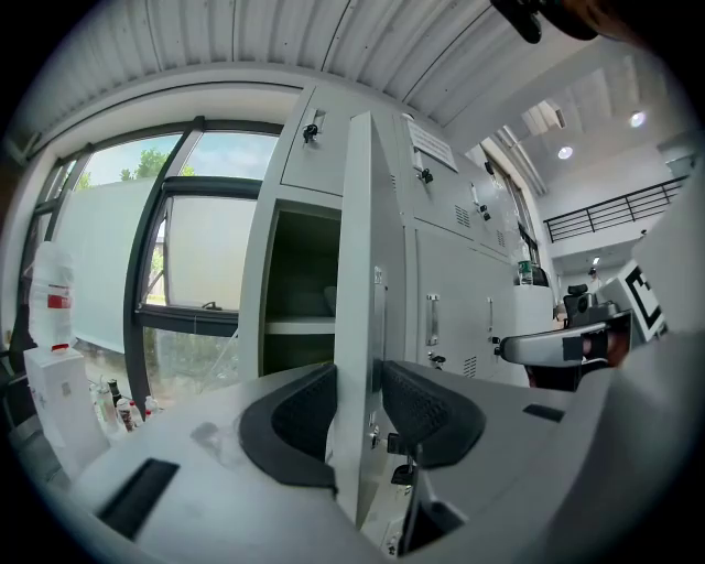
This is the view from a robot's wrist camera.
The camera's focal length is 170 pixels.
Distance from camera: which is greater, the surface at [427, 333] or the surface at [348, 187]?

The surface at [427, 333].

How far is the surface at [436, 235] from where the picture was taken?

~378mm.

Which of the surface at [301, 302] and the surface at [467, 304] is the camera farther from?

The surface at [301, 302].

What is the distance between the camera and the surface at [263, 302]?

~235mm.

What depth would a depth sensor at the camera report for the surface at [506, 303]?

~504mm.

How far apart are the surface at [467, 304] and the surface at [427, 333] in real space, point to point?

~169mm.

